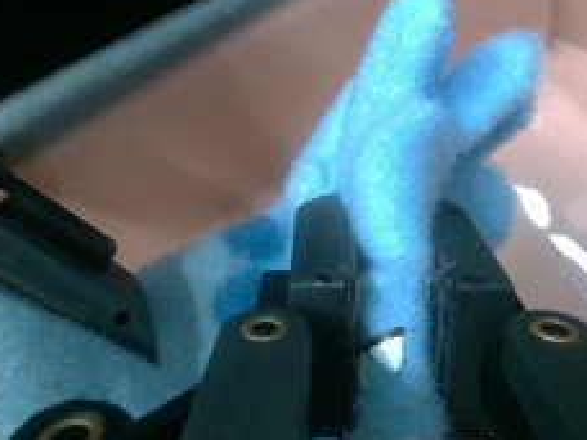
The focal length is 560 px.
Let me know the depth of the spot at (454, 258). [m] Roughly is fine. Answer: Looks like 0.08 metres.
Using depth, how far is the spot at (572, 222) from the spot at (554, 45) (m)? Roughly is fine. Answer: Somewhere around 0.09 metres.
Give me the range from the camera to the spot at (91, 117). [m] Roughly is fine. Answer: The camera is 0.19 metres from the spot at (91, 117).
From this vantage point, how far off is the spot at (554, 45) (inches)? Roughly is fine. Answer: Somewhere near 9 inches.
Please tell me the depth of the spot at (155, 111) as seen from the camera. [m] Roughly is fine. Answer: 0.20 metres.
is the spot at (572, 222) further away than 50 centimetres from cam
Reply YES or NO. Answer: NO
